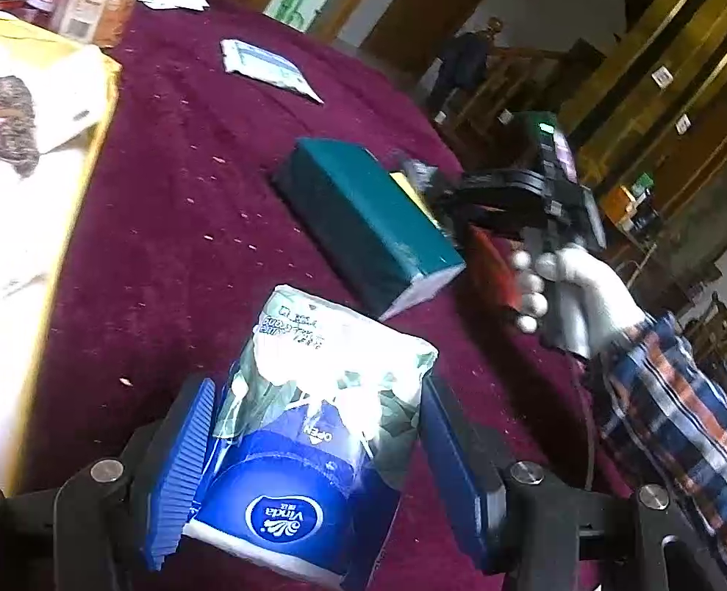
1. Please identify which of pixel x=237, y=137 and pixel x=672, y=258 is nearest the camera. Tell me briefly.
I'd say pixel x=237, y=137.
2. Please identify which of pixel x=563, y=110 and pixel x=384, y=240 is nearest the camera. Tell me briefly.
I'd say pixel x=384, y=240.
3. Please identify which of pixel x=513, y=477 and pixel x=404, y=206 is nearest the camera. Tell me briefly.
I'd say pixel x=513, y=477.
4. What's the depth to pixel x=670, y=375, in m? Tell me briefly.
0.289m, roughly.
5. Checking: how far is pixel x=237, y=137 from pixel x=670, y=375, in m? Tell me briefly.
My estimate is 0.418m.
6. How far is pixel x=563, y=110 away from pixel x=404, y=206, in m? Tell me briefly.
I get 2.219m.
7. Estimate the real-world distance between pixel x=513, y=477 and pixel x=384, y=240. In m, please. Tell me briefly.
About 0.242m, straight-line.
